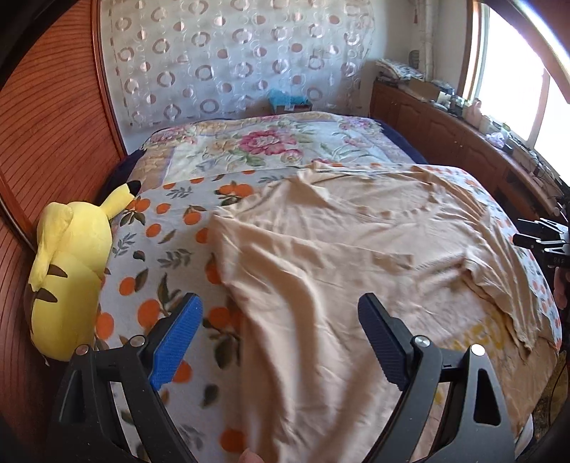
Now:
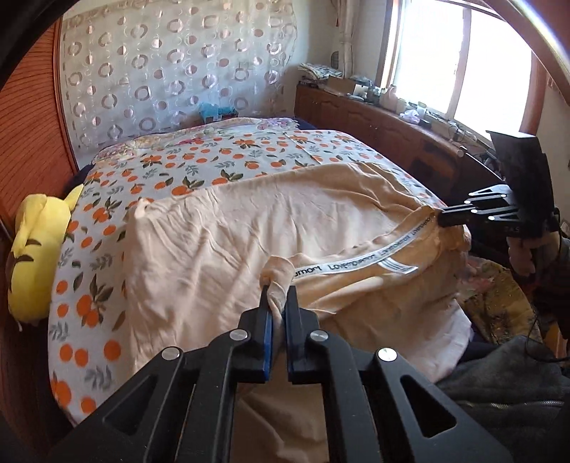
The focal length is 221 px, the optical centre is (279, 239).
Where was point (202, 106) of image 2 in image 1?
[271, 92]
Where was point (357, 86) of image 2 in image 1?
[441, 94]
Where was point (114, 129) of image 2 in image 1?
[172, 108]
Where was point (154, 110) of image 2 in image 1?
[217, 92]
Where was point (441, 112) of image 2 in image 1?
[523, 138]
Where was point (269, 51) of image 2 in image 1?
[346, 41]
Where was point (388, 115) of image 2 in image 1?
[474, 134]
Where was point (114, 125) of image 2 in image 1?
[172, 105]
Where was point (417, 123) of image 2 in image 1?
[501, 148]
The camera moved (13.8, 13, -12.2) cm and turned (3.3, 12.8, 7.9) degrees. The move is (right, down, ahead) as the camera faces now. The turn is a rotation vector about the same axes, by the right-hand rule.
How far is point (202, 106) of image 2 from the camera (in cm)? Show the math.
Match in image 1: (271, 92)
Lens distortion: too large to triangulate
Depth by eye ≈ 172.2 cm
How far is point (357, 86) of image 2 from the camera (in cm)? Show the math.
Match in image 1: (441, 94)
Lens distortion: too large to triangulate
Depth by eye ≈ 148.3 cm
